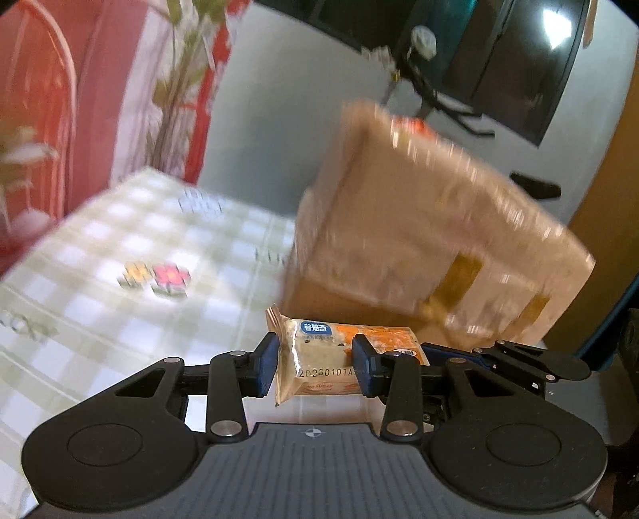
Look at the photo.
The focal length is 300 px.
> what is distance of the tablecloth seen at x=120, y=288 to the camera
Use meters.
roughly 0.263 meters
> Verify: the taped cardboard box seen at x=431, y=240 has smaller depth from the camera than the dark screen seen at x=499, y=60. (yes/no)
yes
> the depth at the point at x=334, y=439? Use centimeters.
roughly 5.7 centimeters
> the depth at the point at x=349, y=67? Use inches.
roughly 49.3 inches
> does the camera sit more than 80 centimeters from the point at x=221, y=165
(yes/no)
yes
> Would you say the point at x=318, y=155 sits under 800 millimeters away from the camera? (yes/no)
no
